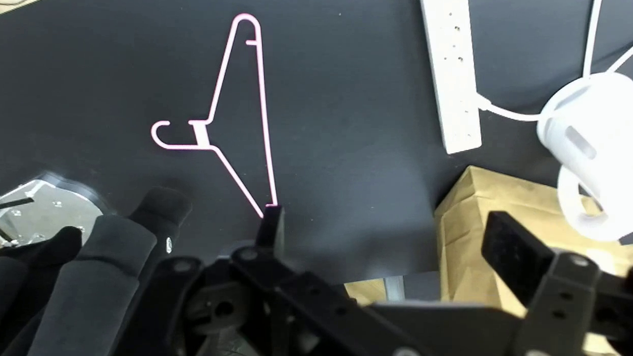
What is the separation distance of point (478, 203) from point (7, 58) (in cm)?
75.5

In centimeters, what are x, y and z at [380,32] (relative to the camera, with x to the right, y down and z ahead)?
(8.8, -20.1, 51.8)

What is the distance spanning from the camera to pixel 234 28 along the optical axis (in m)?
0.524

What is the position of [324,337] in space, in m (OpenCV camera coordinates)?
(0.002, 0.034, 0.080)

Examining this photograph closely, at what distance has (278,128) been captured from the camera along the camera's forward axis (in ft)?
2.029

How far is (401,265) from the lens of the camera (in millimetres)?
817

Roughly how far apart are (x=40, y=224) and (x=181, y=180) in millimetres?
339

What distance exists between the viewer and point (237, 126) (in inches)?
24.39

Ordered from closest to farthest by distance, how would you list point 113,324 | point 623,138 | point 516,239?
1. point 516,239
2. point 113,324
3. point 623,138

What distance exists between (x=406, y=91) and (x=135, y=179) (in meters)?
0.515

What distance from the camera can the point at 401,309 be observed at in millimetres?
95

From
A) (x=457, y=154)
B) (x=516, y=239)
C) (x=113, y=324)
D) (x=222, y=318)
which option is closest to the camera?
(x=222, y=318)

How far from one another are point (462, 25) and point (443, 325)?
48.8 cm

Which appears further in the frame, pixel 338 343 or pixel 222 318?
pixel 222 318

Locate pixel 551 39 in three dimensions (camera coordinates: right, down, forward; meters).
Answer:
(0.320, -0.188, 0.512)

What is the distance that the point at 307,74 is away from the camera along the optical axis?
56.0 cm

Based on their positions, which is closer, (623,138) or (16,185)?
(623,138)

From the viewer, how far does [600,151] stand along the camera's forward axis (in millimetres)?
466

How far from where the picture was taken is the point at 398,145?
629 mm

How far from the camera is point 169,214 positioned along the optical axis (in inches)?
23.18

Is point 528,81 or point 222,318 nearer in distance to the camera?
point 222,318

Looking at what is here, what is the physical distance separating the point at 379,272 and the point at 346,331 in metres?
0.791

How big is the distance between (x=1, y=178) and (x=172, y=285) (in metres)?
0.841
